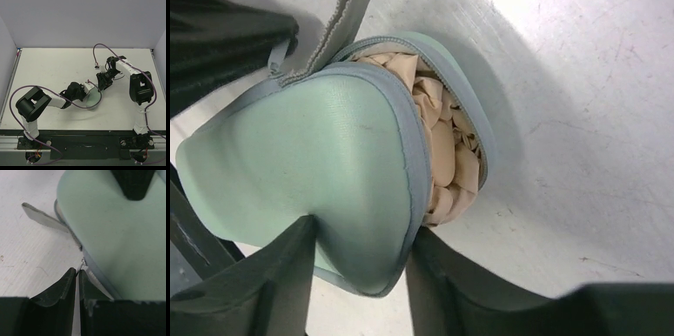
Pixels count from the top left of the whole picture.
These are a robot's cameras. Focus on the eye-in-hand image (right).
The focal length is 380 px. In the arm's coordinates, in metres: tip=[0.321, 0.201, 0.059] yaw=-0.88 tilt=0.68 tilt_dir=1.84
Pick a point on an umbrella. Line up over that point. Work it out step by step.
Umbrella: at (444, 145)
Spot straight below the gripper: (358, 226)
Offset right in the picture ≈ 0.024 m
Offset up in the picture ≈ 0.037 m
Picture right, in the arm's axes = (cos(yaw), sin(yaw)) = (cos(-0.88), sin(-0.88)) = (0.637, -0.771)
Picture up, in the arm's axes = (-sin(yaw), cos(yaw)) = (0.771, 0.637)
Move = offset right × picture right + offset up × picture up = 0.024 × (0.637, -0.771) + 0.037 × (0.771, 0.637) = (0.044, 0.005) m
New position = tip + move = (0.321, 0.201) + (0.044, 0.005) = (0.365, 0.206) m
Length of the move = √(0.044² + 0.005²) = 0.044 m
Lined up before moving (within 0.02 m)? 0.044 ≥ 0.02, so no
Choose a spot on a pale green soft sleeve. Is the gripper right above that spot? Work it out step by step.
Pale green soft sleeve: at (322, 154)
Spot straight below the gripper: (358, 226)
Offset right in the picture ≈ -0.006 m
Offset up in the picture ≈ 0.036 m
Picture right, in the arm's axes = (cos(yaw), sin(yaw)) = (cos(-0.88), sin(-0.88)) = (0.637, -0.771)
Picture up, in the arm's axes = (-sin(yaw), cos(yaw)) = (0.771, 0.637)
Move = offset right × picture right + offset up × picture up = -0.006 × (0.637, -0.771) + 0.036 × (0.771, 0.637) = (0.024, 0.028) m
New position = tip + move = (0.321, 0.201) + (0.024, 0.028) = (0.345, 0.229) m
Length of the move = √(0.024² + 0.028²) = 0.037 m
Lined up (within 0.02 m)? 0.037 ≥ 0.02, so no
